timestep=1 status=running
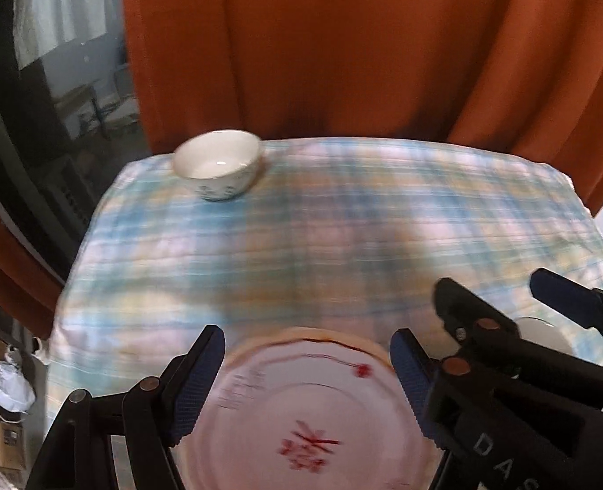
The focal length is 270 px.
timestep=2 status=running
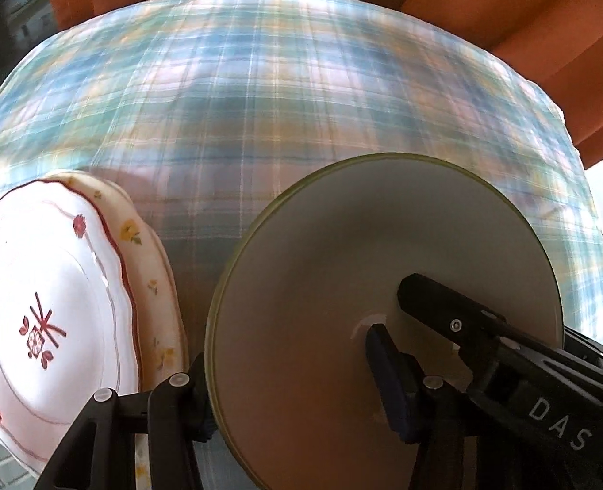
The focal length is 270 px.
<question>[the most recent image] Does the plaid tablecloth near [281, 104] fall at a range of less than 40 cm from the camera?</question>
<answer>yes</answer>
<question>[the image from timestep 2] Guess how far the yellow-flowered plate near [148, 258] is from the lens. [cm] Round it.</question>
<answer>11</answer>
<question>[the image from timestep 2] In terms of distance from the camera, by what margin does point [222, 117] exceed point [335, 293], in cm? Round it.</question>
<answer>9</answer>
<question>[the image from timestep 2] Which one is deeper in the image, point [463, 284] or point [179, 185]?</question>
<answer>point [179, 185]</answer>
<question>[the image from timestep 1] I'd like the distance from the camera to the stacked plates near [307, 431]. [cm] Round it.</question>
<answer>18</answer>
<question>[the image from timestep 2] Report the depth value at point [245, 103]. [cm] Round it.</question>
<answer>20</answer>
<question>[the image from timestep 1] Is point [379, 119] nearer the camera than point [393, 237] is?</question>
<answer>no</answer>
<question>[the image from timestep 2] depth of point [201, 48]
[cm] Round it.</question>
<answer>22</answer>
